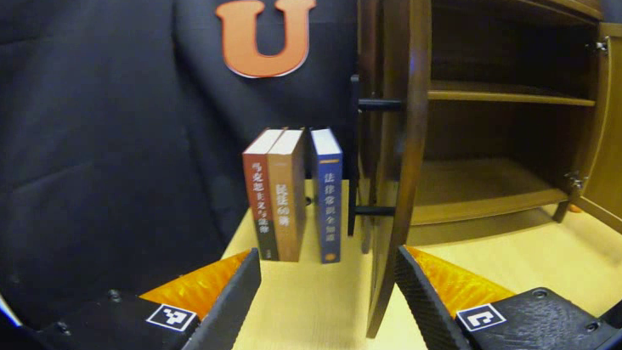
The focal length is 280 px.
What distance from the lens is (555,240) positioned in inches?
17.69

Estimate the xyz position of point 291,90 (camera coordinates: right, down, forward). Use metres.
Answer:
(-0.064, -0.302, 0.821)

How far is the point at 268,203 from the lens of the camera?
1.572 feet

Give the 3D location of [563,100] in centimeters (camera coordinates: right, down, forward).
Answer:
(48.4, -13.8, 33.2)

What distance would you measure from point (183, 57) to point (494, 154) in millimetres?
1112

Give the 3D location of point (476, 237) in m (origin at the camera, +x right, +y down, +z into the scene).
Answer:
(0.380, 0.183, 0.542)

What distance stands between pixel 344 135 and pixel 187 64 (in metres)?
0.605

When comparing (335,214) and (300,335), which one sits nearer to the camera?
(300,335)

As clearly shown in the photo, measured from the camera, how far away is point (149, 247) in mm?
742

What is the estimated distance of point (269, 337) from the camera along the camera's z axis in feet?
1.238

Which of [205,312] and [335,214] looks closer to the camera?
[205,312]

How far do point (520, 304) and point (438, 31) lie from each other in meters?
0.768

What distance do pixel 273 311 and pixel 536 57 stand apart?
3.259ft

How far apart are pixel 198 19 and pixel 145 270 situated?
94.6 centimetres

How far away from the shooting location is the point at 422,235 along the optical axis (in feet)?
1.911

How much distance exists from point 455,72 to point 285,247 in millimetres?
685

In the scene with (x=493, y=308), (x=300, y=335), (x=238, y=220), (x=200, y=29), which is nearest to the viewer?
(x=493, y=308)

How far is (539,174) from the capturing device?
59.9 centimetres

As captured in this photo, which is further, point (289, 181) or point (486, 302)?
point (289, 181)

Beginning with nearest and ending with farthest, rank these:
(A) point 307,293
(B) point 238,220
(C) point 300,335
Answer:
(C) point 300,335
(A) point 307,293
(B) point 238,220

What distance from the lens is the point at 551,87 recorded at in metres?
0.491

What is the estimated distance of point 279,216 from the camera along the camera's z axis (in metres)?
0.494

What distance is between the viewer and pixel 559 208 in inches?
19.78
